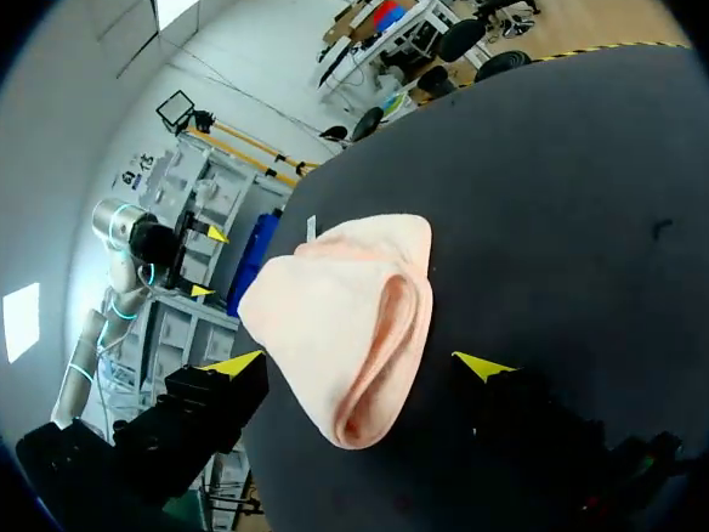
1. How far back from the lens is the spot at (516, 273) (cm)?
About 13.5 cm.
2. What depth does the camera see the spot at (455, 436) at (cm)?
About 12.3 cm.
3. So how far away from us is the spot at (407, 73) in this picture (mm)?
About 2196 mm.
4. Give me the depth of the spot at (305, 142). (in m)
About 2.252 m.
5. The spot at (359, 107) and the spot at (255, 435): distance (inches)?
About 109.2 in.
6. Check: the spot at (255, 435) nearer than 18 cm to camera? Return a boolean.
False
